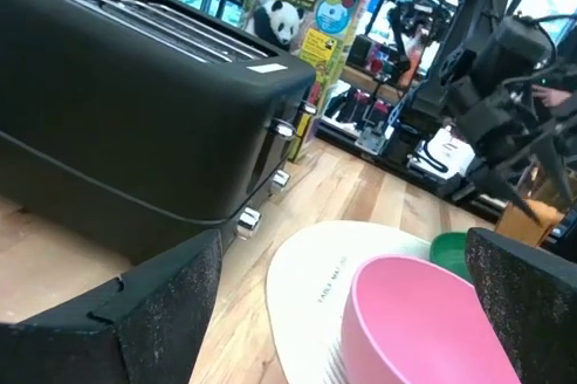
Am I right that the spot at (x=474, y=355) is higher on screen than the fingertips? no
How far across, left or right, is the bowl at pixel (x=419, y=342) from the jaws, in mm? right by 82 mm
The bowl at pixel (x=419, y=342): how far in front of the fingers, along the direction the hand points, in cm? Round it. 16 cm
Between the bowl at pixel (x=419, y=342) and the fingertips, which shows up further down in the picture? the bowl at pixel (x=419, y=342)
